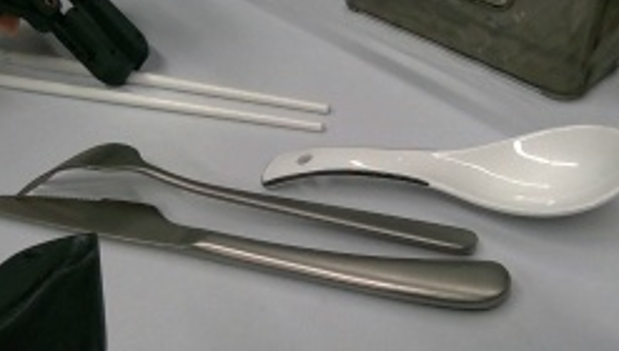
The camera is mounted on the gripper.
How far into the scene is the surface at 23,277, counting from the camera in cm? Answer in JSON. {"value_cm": 6.7}
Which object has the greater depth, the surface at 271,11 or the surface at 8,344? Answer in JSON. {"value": "surface at 271,11"}
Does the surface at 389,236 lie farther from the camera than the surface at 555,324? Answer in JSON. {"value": true}
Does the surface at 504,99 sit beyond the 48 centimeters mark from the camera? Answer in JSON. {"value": false}
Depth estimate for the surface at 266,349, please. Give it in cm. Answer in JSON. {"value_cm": 16.8}
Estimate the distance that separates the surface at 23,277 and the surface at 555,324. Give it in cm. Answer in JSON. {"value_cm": 14.6}
